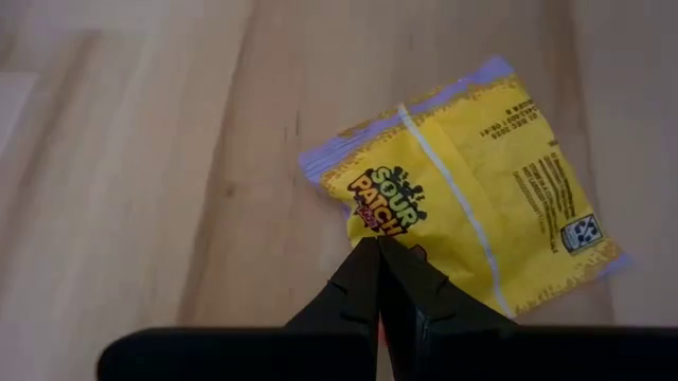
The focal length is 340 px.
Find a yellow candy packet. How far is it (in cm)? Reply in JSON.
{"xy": [448, 174], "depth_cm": 10.7}
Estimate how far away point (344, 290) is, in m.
0.070
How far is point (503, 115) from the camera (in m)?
0.113
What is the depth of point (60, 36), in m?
0.156
